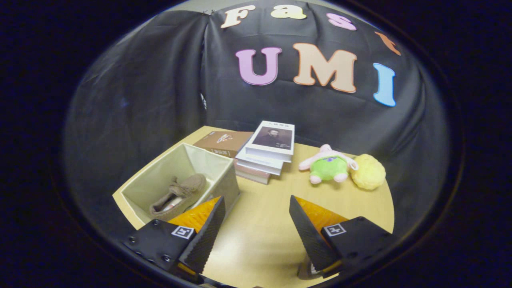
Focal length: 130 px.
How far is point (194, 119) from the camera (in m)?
0.925
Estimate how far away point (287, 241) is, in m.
0.266
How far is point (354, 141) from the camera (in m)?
0.674
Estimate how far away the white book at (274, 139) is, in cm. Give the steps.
Actual size ≈ 16.8 cm
Endpoints: (252, 135), (293, 144)
Apparent size = sqrt((293 - 252)^2 + (144 - 135)^2) = 42 px
Distance = focal length * actual size / apparent size = 130 * 16.8 / 42 = 52.0 cm
